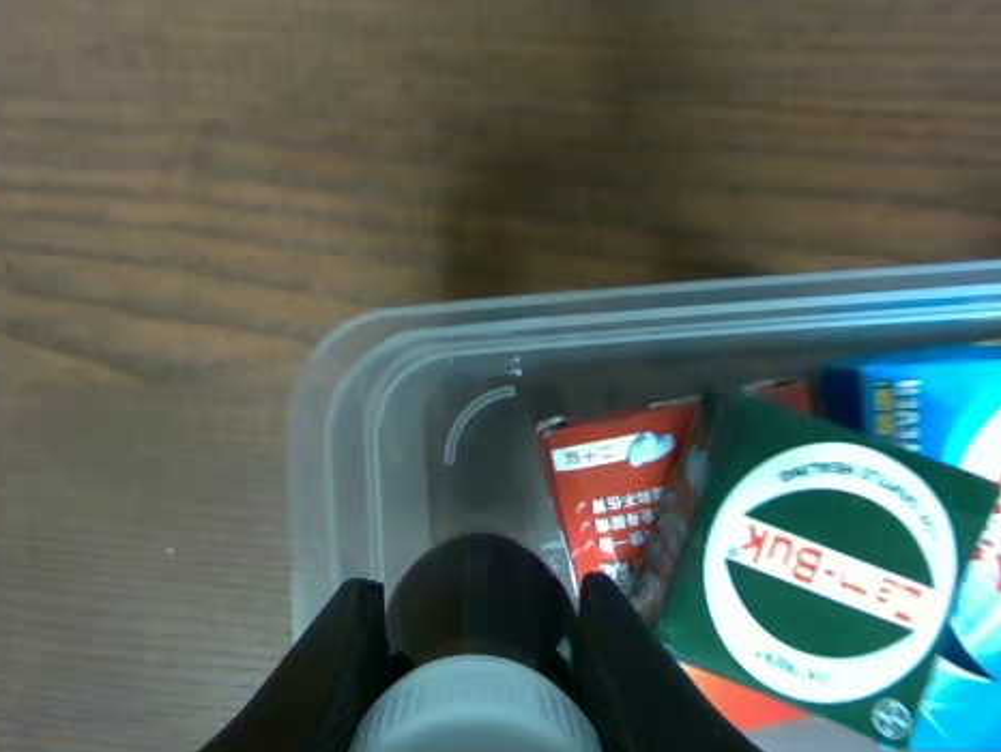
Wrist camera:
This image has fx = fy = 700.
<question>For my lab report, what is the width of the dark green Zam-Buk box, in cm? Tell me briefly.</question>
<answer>Just about 5.7 centimetres.</answer>
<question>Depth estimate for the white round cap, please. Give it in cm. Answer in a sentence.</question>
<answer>Its depth is about 6.7 centimetres.</answer>
